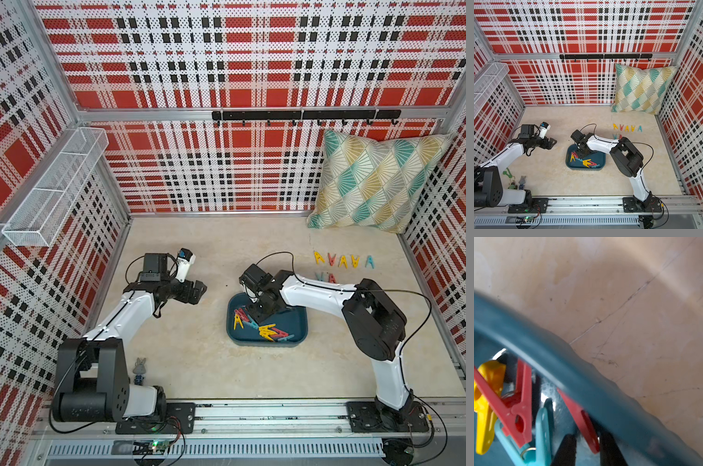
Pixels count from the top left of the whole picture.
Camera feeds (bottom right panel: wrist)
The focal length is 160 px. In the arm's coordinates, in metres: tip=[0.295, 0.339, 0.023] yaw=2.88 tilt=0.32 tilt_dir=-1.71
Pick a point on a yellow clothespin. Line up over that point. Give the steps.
Yellow clothespin: at (482, 403)
Spot straight below the gripper: (585, 446)
Error right in the image ≈ -0.060 m
Error up in the image ≈ 0.026 m
Image right, in the arm's axes = (cos(yaw), sin(yaw)) = (cos(2.88), sin(2.88)) = (-0.966, 0.259)
Image up, in the arm's axes = (-sin(yaw), cos(yaw)) = (-0.259, -0.966)
Move = error right · image right + error up · image up = -0.060 · (-0.966, 0.259) + 0.026 · (-0.259, -0.966) = (0.051, -0.041) m
Target = tip + move = (0.295, 0.339) + (0.051, -0.041) = (0.346, 0.298) m
Distance to move = √(0.051² + (-0.041)²) = 0.065 m
Lined up before moving (within 0.02 m)? 0.065 ≥ 0.02, so no
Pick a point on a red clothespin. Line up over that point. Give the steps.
Red clothespin: at (585, 425)
Spot straight below the gripper: (585, 446)
Error right in the image ≈ -0.001 m
Error up in the image ≈ 0.016 m
Image right, in the arm's axes = (cos(yaw), sin(yaw)) = (cos(2.88), sin(2.88)) = (-0.966, 0.259)
Image up, in the arm's axes = (-sin(yaw), cos(yaw)) = (-0.259, -0.966)
Move = error right · image right + error up · image up = -0.001 · (-0.966, 0.259) + 0.016 · (-0.259, -0.966) = (-0.003, -0.016) m
Target = tip + move = (0.295, 0.339) + (-0.003, -0.016) = (0.292, 0.323) m
Distance to move = √((-0.003)² + (-0.016)²) = 0.016 m
Lined up before moving (within 0.02 m)? 0.016 < 0.02, so yes
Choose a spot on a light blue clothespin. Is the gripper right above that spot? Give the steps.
Light blue clothespin: at (541, 437)
Spot straight below the gripper: (585, 446)
Error right in the image ≈ -0.028 m
Error up in the image ≈ 0.005 m
Image right, in the arm's axes = (cos(yaw), sin(yaw)) = (cos(2.88), sin(2.88)) = (-0.966, 0.259)
Image up, in the arm's axes = (-sin(yaw), cos(yaw)) = (-0.259, -0.966)
Move = error right · image right + error up · image up = -0.028 · (-0.966, 0.259) + 0.005 · (-0.259, -0.966) = (0.026, -0.012) m
Target = tip + move = (0.295, 0.339) + (0.026, -0.012) = (0.321, 0.327) m
Distance to move = √(0.026² + (-0.012)²) = 0.029 m
Lined up (within 0.02 m)? 0.029 ≥ 0.02, so no
